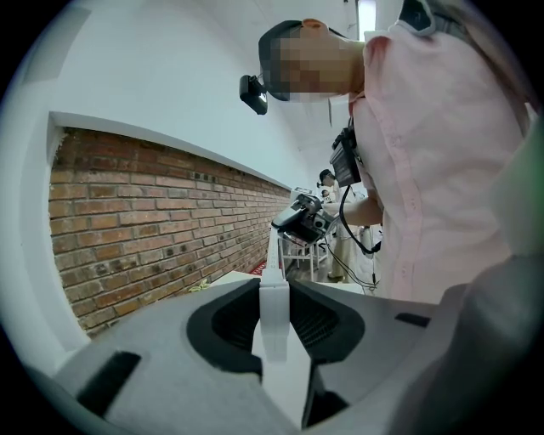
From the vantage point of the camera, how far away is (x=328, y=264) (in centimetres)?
219.7

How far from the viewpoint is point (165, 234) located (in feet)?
1.65

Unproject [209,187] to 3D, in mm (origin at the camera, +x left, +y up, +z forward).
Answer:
(413, 195, 781)

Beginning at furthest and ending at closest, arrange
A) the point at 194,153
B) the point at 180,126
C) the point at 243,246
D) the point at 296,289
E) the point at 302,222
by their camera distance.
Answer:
the point at 243,246
the point at 194,153
the point at 180,126
the point at 302,222
the point at 296,289

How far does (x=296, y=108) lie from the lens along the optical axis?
7.027 feet

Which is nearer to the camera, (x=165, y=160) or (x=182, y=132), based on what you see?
(x=182, y=132)

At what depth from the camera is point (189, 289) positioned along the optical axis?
1.873 ft

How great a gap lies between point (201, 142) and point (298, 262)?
224.8 cm

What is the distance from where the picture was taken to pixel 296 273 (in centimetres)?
196.9

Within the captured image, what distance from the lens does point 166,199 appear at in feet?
1.70

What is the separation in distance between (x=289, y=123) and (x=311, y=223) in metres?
3.20

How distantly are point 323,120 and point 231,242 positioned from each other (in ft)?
10.70

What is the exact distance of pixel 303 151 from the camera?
365.4cm

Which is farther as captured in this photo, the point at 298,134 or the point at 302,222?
the point at 298,134

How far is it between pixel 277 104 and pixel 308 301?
2.88 metres

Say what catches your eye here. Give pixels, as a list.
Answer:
- white case (276, 340)

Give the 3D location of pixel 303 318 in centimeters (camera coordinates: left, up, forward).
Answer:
(-2.3, -7.2, 7.4)

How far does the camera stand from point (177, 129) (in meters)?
0.43
